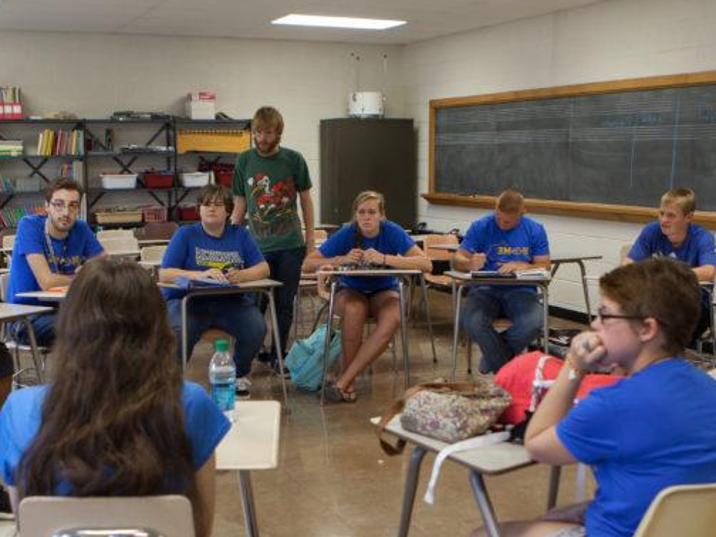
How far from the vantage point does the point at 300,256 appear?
217 inches

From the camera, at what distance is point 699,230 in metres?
5.25

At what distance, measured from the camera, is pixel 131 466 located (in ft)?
4.91

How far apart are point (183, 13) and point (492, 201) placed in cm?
322

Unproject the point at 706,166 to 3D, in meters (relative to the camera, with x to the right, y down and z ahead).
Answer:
(2.42, -0.69, 6.42)

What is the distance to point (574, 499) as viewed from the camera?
11.5 ft

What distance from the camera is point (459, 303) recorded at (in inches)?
215

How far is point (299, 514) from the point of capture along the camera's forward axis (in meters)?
3.37

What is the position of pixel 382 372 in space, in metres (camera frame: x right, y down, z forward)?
(0.16, 0.66, 5.66)

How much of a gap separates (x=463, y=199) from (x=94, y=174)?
3.68 meters

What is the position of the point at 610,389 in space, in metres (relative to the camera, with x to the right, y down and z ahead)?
(0.49, 0.24, 1.75)

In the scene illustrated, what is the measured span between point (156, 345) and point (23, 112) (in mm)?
7807

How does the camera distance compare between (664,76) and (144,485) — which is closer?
(144,485)

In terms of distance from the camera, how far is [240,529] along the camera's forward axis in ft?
10.6

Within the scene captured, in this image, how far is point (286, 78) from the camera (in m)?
9.82

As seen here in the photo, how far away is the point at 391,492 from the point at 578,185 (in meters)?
4.57

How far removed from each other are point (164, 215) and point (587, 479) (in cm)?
630

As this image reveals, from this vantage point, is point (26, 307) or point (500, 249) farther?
point (500, 249)

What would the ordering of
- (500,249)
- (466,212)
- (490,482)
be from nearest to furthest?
(490,482)
(500,249)
(466,212)

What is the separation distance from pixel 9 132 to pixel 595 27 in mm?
5356

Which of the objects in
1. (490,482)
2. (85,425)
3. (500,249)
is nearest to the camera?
(85,425)

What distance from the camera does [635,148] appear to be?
23.0ft

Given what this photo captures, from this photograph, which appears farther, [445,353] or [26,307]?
[445,353]
